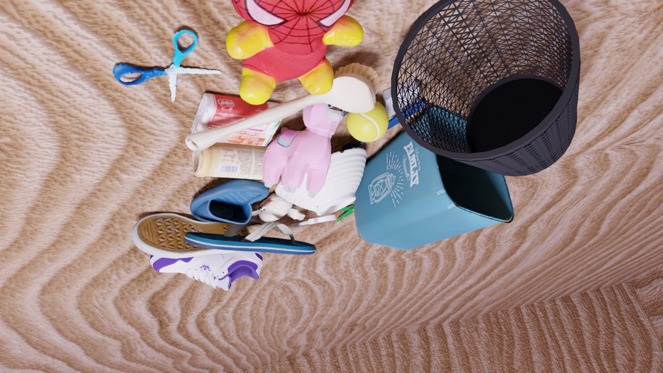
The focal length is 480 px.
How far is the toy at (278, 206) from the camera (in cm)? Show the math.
Edges: (265, 199), (301, 220)
Actual size across the view ~ 8.3 cm
Apparent size = sqrt((301 - 265)**2 + (220 - 199)**2) = 42 px
Depth = focal length * actual size / apparent size = 480 * 8.3 / 42 = 94.9 cm
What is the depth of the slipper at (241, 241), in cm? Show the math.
Edges: (184, 237), (314, 245)
Actual size across the view ~ 25.1 cm
Apparent size = sqrt((314 - 184)**2 + (245 - 237)**2) = 130 px
Depth = focal length * actual size / apparent size = 480 * 25.1 / 130 = 92.7 cm
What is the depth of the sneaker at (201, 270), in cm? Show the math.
Edges: (152, 267), (262, 263)
Actual size across the view ~ 24.1 cm
Apparent size = sqrt((262 - 152)**2 + (267 - 263)**2) = 110 px
Depth = focal length * actual size / apparent size = 480 * 24.1 / 110 = 105.2 cm
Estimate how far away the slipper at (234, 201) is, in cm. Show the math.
Edges: (190, 211), (268, 190)
Actual size across the view ~ 14.4 cm
Apparent size = sqrt((268 - 190)**2 + (211 - 190)**2) = 81 px
Depth = focal length * actual size / apparent size = 480 * 14.4 / 81 = 85.3 cm
